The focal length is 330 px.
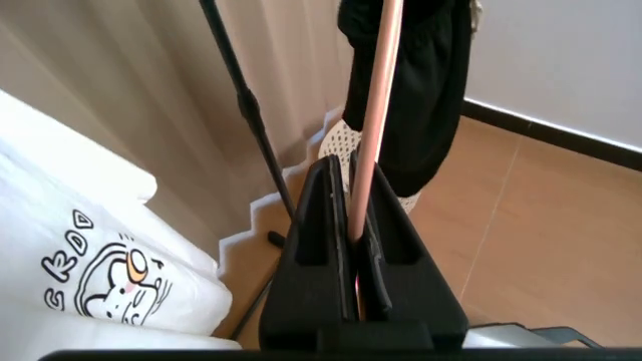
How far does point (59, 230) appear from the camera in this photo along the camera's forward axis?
1.283ft

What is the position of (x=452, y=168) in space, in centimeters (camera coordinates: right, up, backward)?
(58.7, 4.9, -140.3)

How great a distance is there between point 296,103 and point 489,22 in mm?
770

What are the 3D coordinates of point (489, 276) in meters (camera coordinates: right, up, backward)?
(0.601, -0.334, -1.129)

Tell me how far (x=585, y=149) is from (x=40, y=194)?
1.731 metres

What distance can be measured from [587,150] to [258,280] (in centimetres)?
142.8

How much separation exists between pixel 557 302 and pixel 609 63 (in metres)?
0.811

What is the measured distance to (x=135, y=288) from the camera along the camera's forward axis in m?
0.513

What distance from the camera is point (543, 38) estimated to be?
1.130m

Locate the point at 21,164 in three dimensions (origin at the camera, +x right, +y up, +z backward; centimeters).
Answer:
(-33.7, 1.8, -37.4)

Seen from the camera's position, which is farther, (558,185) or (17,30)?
(558,185)

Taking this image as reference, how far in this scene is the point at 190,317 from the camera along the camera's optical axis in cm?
68.3

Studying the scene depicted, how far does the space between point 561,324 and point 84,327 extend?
124.9 centimetres

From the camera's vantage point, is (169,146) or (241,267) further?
(241,267)

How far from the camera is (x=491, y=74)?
1340 millimetres

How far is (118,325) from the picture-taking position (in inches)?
16.58

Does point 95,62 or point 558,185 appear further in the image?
point 558,185

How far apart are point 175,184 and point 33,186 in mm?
543

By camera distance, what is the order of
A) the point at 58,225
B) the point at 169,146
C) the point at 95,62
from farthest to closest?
the point at 169,146 > the point at 95,62 > the point at 58,225

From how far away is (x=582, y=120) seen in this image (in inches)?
50.31

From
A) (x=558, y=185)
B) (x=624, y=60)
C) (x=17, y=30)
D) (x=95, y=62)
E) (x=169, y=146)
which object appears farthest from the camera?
(x=558, y=185)

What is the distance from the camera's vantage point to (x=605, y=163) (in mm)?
1315

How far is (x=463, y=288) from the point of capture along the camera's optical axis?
3.671ft
